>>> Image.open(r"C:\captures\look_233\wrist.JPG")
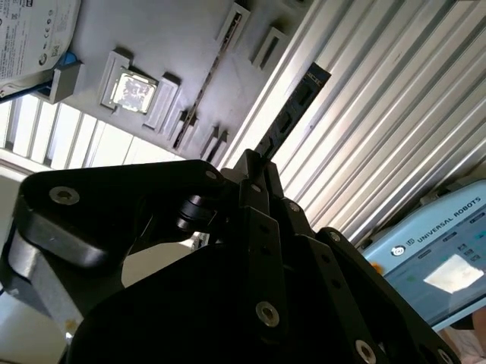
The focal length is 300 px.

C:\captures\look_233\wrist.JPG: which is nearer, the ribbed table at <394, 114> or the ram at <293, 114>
The ram
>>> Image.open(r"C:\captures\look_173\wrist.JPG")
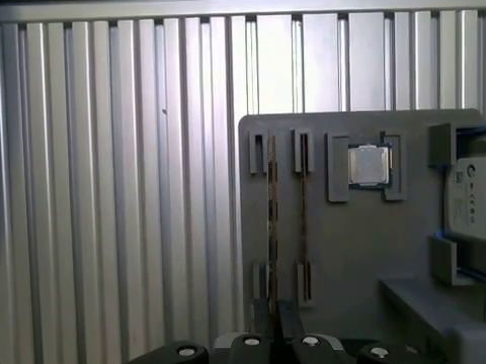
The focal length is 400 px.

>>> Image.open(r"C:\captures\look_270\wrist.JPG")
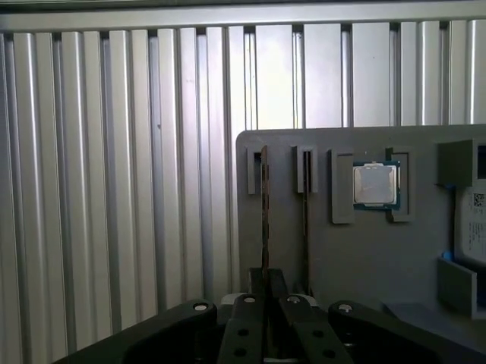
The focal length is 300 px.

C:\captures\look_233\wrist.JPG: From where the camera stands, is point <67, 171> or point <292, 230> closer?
Point <67, 171>
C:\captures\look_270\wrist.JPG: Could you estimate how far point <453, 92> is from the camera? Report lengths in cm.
24.0 cm
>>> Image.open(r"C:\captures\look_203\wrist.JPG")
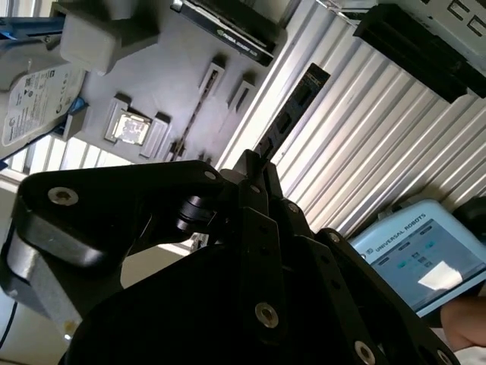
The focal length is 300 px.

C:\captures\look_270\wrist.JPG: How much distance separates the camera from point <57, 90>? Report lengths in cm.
24.6 cm
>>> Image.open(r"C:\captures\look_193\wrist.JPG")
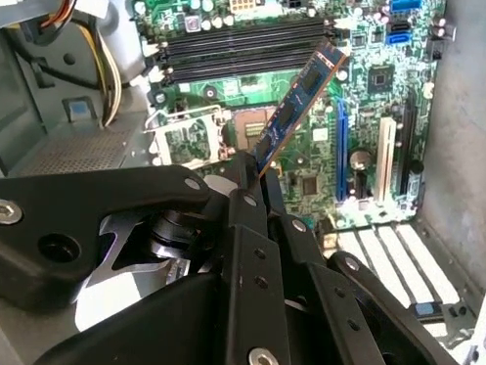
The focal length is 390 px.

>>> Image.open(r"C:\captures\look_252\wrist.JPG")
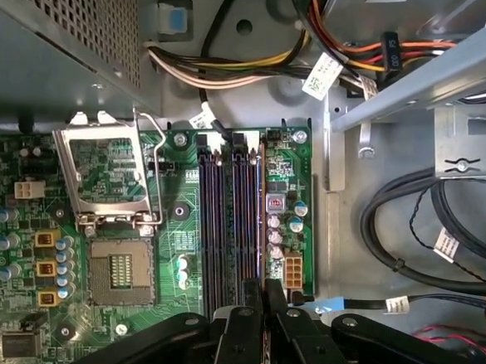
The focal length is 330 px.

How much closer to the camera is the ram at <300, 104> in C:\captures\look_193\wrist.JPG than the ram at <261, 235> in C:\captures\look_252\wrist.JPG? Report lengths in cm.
4.5 cm
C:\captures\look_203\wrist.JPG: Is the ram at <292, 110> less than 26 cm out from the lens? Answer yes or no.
Yes
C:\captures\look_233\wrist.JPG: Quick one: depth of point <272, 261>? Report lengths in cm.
7.9 cm
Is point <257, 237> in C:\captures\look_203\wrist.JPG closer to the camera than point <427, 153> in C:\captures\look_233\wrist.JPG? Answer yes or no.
Yes
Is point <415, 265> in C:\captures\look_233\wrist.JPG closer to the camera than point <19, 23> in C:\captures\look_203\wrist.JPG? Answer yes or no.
No
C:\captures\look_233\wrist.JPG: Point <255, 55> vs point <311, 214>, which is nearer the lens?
Point <255, 55>
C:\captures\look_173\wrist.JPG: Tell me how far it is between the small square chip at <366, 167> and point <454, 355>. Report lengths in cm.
15.7 cm
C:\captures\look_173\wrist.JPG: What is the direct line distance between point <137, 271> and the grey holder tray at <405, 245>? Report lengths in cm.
23.1 cm
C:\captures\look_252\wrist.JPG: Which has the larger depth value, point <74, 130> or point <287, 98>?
Point <287, 98>
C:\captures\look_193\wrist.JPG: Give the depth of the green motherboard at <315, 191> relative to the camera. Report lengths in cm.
38.9 cm
